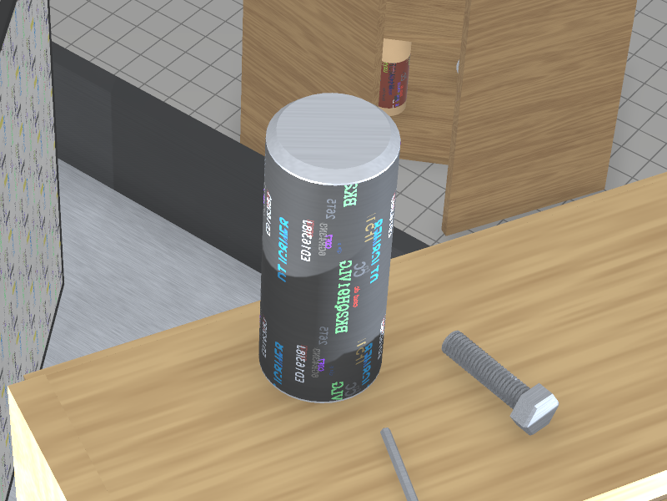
Can you see whether the spot at [646, 60] or the spot at [649, 336] is farther from the camera?
=> The spot at [646, 60].
Of the can at [327, 245] and the spot at [56, 309], which has the smaller depth?
=> The can at [327, 245].
Need depth of the bolt at [503, 383] from the camera. (Unit: m)
=> Approx. 0.97 m.
